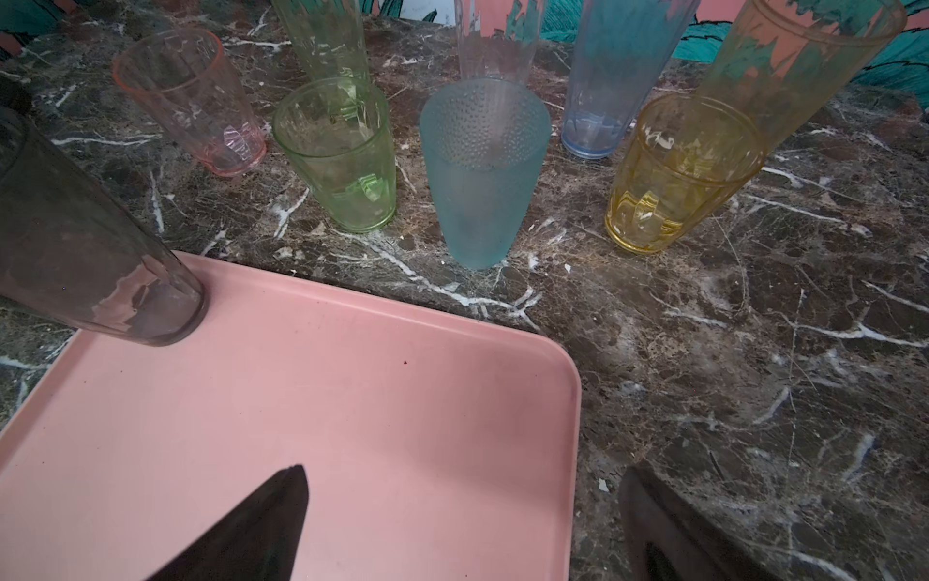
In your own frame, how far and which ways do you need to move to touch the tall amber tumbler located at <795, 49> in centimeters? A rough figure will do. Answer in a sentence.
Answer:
Go 21 centimeters right, 13 centimeters up and 18 centimeters forward.
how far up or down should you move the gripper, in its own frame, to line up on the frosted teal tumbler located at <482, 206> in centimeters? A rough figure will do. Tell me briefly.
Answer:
A correction of 4 centimeters up.
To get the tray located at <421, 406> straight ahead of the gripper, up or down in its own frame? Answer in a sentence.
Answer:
For pointing at the tray located at <421, 406>, the required vertical shift in the end effector's frame is down.
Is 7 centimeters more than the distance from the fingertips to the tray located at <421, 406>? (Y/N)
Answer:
N
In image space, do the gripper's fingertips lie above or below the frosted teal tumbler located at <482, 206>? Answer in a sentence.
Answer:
In the frame, the gripper's fingertips are below the frosted teal tumbler located at <482, 206>.
